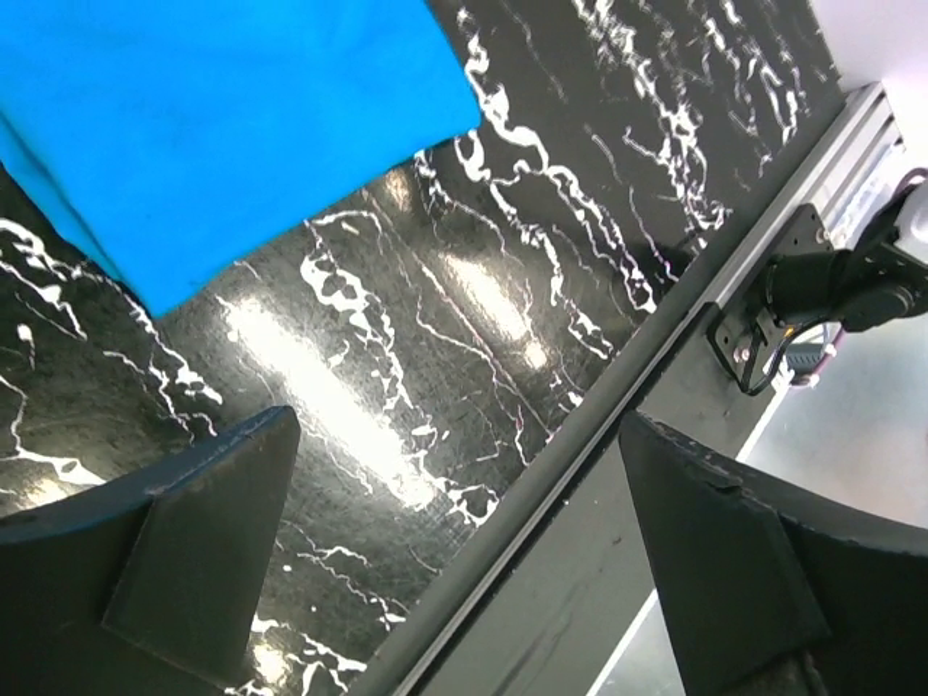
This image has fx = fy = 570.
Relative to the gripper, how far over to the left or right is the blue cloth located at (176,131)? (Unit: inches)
For the blue cloth located at (176,131): 5.2 inches to the left.
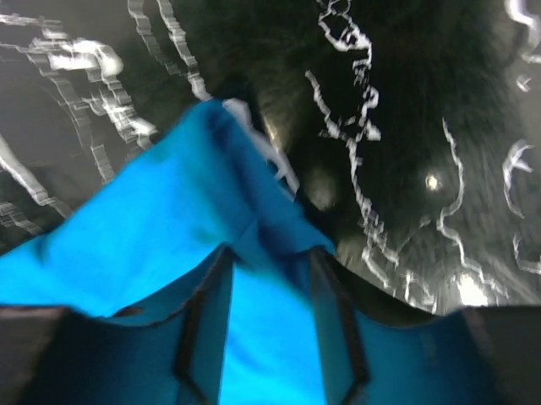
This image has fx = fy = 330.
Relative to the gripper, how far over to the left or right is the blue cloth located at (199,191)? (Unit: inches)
For the blue cloth located at (199,191): 1.1 inches to the left.
